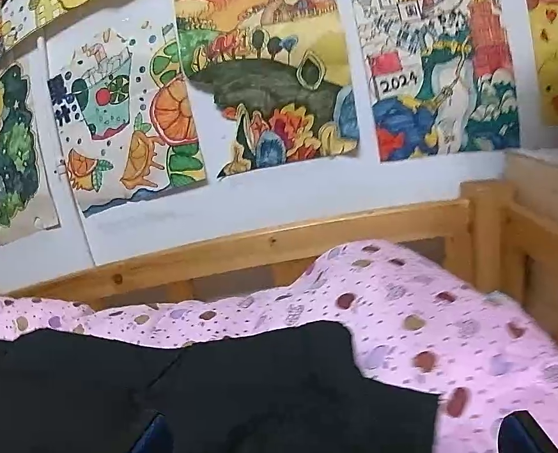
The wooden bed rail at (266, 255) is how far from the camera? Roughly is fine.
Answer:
I'd estimate 60 centimetres.
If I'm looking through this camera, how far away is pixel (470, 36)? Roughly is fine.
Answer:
54 centimetres, roughly.
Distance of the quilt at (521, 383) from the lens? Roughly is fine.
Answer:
The camera is 19 centimetres from the quilt at (521, 383).
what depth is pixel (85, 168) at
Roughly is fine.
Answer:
Around 65 centimetres.
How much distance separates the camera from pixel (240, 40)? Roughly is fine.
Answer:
Approximately 57 centimetres.
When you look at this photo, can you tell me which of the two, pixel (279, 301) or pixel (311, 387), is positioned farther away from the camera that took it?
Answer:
Pixel (279, 301) is further.
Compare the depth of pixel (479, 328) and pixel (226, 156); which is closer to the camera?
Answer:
Pixel (479, 328), I think.
